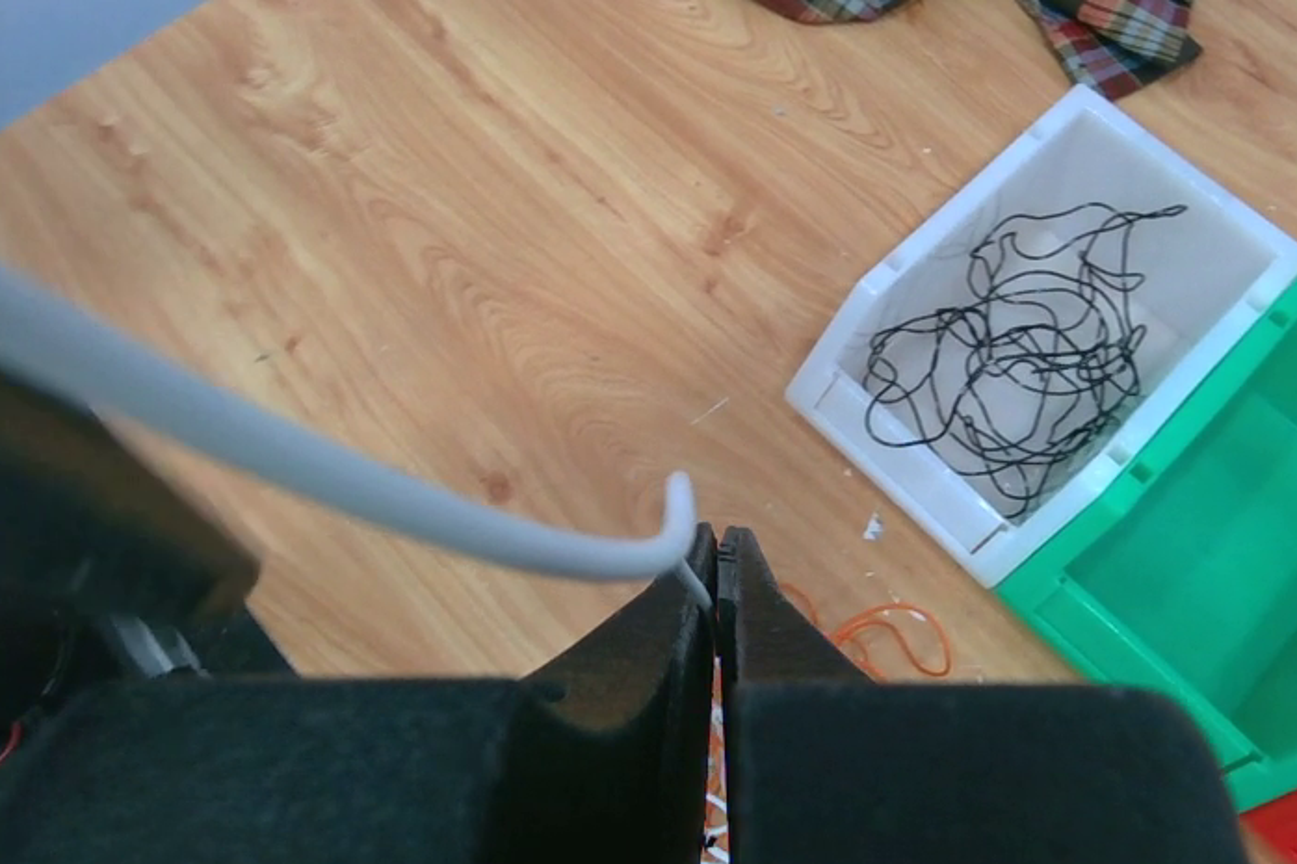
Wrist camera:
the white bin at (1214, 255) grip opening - 12 centimetres.
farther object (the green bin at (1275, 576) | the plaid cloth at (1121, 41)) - The plaid cloth.
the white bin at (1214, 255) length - 18 centimetres.
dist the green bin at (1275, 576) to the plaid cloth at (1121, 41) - 29 centimetres.
